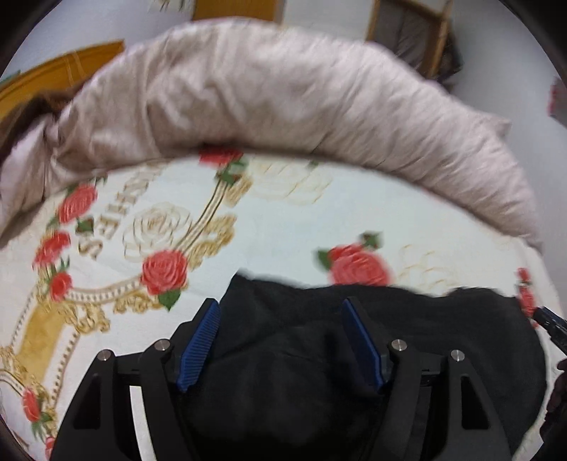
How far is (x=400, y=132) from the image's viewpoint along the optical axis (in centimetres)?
38.4

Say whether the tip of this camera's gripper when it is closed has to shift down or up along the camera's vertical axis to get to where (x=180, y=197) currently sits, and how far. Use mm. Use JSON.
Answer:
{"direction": "up", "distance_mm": 108}

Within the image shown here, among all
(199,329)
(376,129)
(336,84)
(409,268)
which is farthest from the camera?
(376,129)

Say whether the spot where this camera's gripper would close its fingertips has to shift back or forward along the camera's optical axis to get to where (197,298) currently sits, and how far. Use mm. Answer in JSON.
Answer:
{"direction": "forward", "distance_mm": 88}

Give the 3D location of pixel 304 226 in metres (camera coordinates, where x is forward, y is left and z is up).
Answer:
(0.308, -0.034, 0.025)

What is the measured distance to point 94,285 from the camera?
7.69 inches

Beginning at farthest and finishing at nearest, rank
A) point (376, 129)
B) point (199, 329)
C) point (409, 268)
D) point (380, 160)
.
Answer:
point (380, 160), point (376, 129), point (409, 268), point (199, 329)

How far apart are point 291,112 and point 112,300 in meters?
0.418

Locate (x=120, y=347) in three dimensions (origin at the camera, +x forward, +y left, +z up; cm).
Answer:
(16.2, 16.6, -10.7)

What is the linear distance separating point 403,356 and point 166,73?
20.38 inches

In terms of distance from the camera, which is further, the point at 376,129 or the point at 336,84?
the point at 376,129

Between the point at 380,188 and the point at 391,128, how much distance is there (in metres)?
0.143

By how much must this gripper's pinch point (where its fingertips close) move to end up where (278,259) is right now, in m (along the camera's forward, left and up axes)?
(0.134, 0.003, 0.015)

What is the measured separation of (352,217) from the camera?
1.100ft

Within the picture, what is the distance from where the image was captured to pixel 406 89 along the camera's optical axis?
354 millimetres

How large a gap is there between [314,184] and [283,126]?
132 millimetres

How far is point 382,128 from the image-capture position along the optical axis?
392 mm

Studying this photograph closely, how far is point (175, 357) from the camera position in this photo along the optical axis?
0.218ft

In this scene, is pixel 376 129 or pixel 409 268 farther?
pixel 376 129

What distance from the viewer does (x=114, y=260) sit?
226 millimetres

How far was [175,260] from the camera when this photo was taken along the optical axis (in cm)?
24.4

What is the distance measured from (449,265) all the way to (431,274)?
2.55 inches

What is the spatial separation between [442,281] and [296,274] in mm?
237

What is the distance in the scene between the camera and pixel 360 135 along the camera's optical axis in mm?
406

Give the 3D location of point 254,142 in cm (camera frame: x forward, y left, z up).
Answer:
(42.5, 5.5, 21.3)

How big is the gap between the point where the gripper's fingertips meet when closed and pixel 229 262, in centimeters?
13.7
